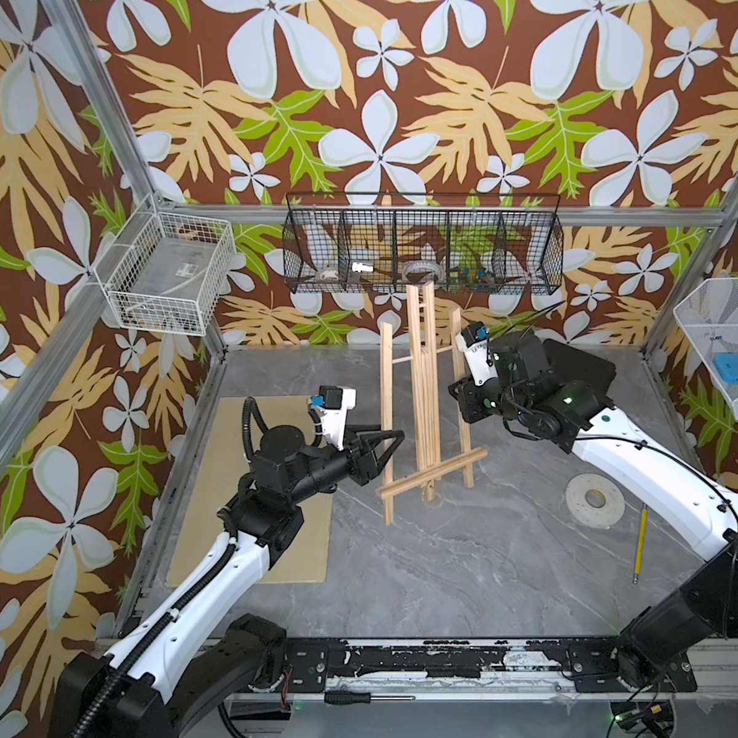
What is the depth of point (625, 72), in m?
0.763
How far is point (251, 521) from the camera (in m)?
0.573
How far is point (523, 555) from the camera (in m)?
0.884
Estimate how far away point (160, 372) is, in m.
0.998
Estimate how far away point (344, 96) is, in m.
0.787
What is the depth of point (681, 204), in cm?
95.1
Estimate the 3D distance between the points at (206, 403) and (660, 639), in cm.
107.7
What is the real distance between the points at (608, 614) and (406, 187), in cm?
90.5
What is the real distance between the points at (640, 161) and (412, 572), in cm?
91.3
